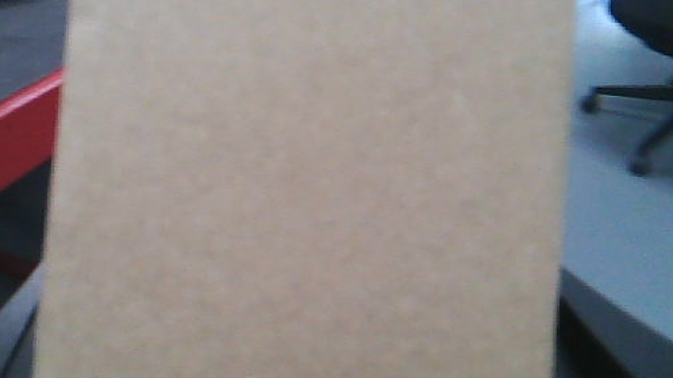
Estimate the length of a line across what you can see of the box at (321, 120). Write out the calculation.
True span ≈ 5.3 cm
Opposite edges: (61, 108), (566, 132)
Apparent span = √((566 − 61)² + (132 − 108)²) = 506 px
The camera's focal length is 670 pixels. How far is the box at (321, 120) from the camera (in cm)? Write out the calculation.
Distance = focal length × true span / apparent span = 670 × 5.3 / 506 = 7.0 cm
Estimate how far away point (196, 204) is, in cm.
7.1
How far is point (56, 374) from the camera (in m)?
0.070
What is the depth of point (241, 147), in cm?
7.1
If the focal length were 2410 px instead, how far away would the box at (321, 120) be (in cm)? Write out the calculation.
Distance = focal length × true span / apparent span = 2410 × 5.3 / 506 = 25.2 cm
